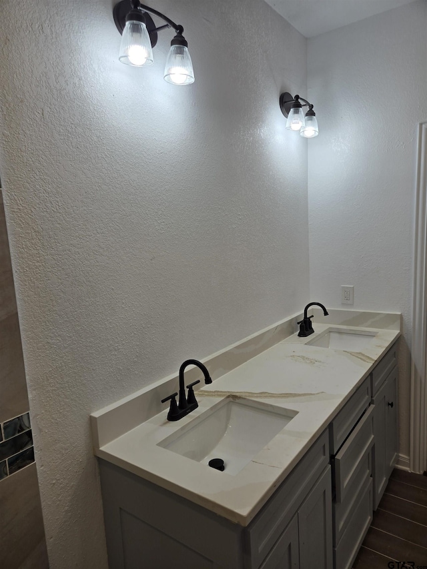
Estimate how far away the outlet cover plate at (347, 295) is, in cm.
244.1
